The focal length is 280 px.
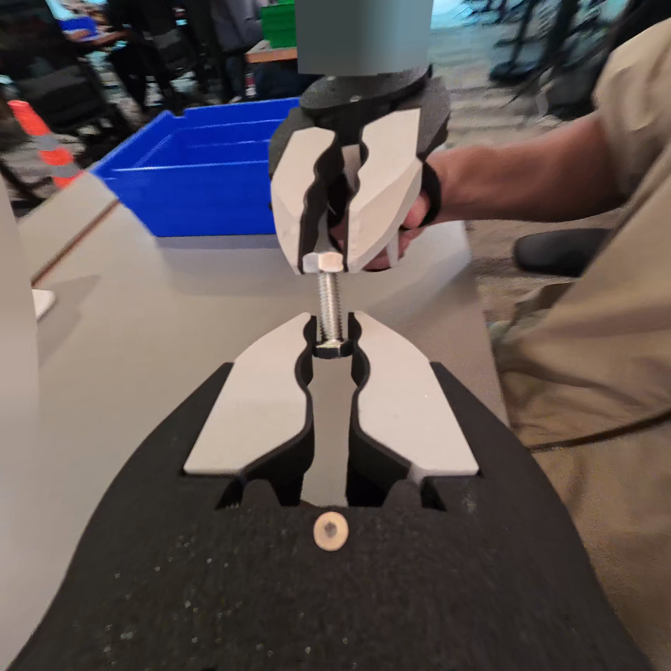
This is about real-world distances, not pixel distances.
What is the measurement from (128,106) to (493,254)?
4.431m

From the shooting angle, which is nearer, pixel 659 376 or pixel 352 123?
pixel 352 123

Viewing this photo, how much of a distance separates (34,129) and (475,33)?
5140 millimetres

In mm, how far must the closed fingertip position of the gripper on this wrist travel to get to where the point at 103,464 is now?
246

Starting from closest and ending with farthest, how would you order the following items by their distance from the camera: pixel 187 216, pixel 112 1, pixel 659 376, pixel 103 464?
pixel 659 376
pixel 103 464
pixel 187 216
pixel 112 1

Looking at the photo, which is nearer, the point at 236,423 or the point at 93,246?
the point at 236,423

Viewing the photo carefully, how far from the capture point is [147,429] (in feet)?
0.824

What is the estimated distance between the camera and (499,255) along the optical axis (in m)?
1.359

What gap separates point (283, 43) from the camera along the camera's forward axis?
1.286m

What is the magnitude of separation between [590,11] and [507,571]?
15.715 ft

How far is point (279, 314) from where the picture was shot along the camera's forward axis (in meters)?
0.314

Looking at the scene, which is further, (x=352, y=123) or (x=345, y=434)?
(x=345, y=434)

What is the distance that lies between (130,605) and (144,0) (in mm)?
3878

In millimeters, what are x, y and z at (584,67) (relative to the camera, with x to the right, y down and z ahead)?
(2147, -2315, 2430)

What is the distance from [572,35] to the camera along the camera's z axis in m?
2.669

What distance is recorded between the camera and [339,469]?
214 millimetres

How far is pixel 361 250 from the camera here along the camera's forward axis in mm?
108

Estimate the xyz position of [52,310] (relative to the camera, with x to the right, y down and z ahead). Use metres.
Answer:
(-0.362, -0.032, 0.361)

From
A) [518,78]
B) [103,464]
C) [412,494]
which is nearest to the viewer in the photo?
[412,494]

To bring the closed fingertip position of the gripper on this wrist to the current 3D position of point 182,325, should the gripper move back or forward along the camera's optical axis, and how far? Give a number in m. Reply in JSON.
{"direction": "forward", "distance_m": 0.177}

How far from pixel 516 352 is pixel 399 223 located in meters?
0.282

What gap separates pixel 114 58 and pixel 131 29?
427 mm

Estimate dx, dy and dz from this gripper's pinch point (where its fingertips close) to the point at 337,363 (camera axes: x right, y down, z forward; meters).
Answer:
(0.003, 0.037, 0.126)

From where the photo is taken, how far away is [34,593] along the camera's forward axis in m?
0.191

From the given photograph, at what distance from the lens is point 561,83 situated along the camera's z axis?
236.7cm

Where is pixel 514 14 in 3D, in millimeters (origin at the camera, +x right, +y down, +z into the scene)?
(2432, -4351, 3816)

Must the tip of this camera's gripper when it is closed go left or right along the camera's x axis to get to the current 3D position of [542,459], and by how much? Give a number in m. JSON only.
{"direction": "right", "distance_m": 0.197}
